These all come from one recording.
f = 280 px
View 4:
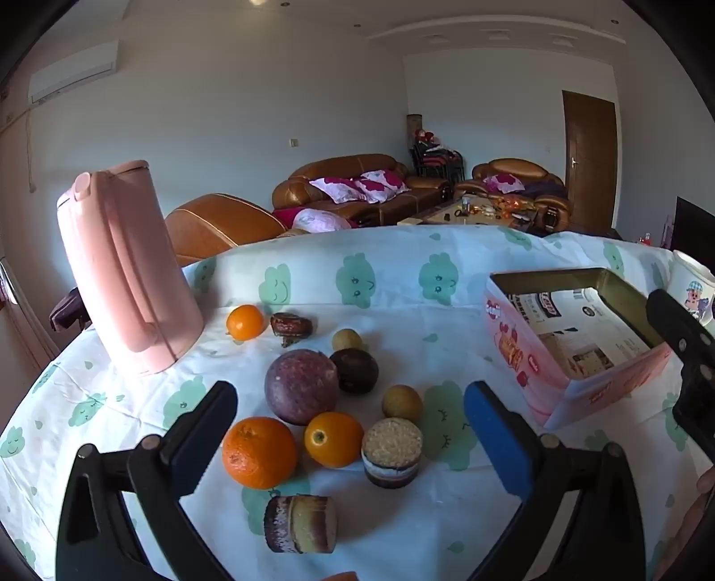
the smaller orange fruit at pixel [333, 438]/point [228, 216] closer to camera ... the smaller orange fruit at pixel [333, 438]
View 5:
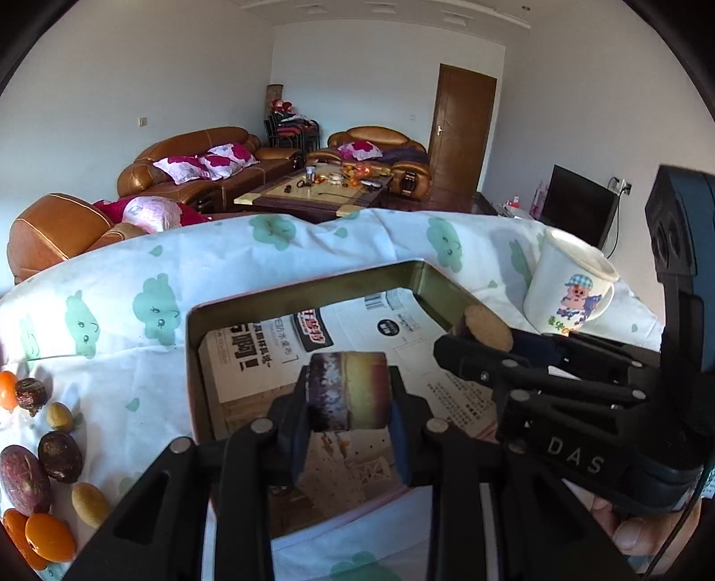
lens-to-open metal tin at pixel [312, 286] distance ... 202 millimetres
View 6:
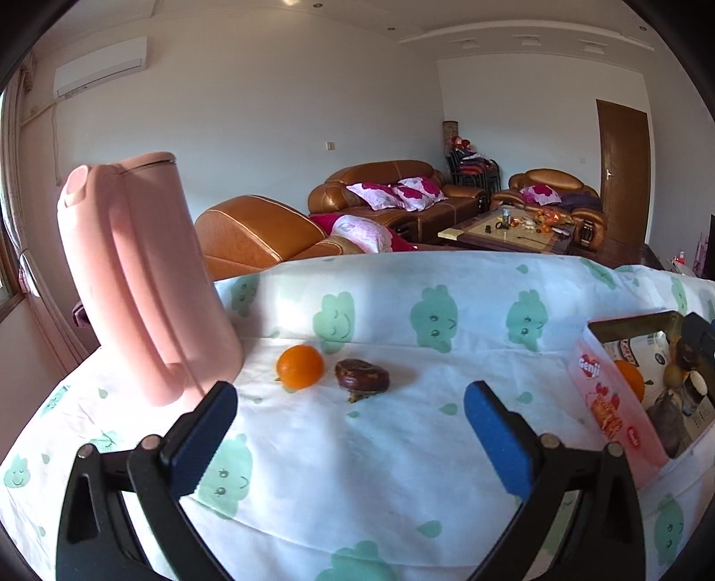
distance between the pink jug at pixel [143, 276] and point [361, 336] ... 200 millimetres
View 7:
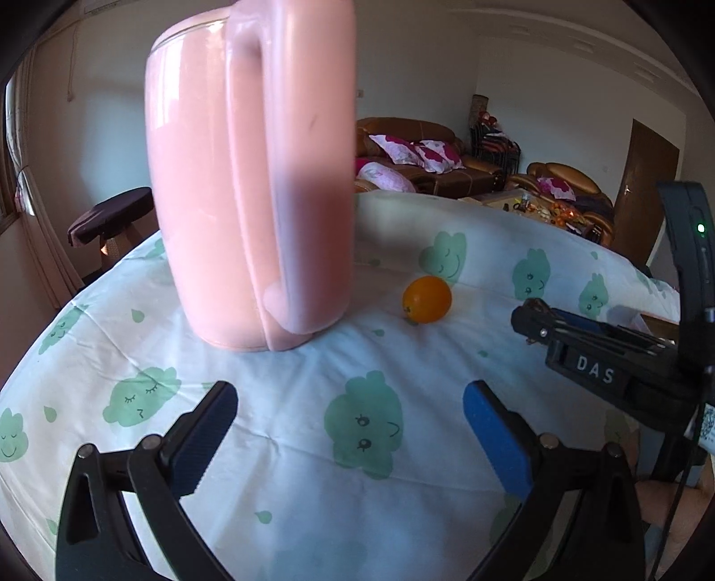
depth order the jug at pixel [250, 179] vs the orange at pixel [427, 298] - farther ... the orange
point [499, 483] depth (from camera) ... 113 millimetres
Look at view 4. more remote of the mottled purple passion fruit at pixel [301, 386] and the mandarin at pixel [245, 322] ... the mandarin
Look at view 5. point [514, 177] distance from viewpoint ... 2750 millimetres
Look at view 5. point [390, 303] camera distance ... 248 millimetres
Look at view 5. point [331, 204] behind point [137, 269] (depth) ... 1257 millimetres
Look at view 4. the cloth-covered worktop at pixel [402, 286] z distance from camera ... 300 millimetres
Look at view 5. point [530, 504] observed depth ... 41 millimetres
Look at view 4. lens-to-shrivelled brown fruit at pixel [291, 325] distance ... 245 millimetres
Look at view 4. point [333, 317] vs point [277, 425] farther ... point [333, 317]
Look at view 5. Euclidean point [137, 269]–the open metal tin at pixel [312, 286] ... 159 millimetres
